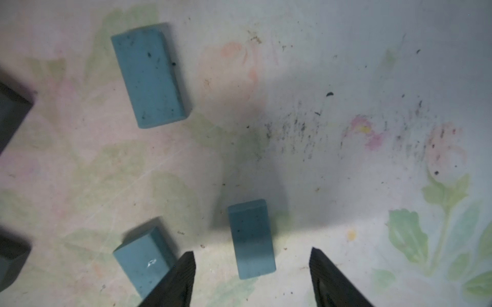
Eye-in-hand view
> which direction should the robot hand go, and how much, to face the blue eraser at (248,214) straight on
0 mm to the left; 11 mm up
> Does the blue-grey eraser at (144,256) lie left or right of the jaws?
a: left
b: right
a: left
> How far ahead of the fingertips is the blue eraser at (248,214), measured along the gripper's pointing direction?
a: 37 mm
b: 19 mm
b: 19 mm
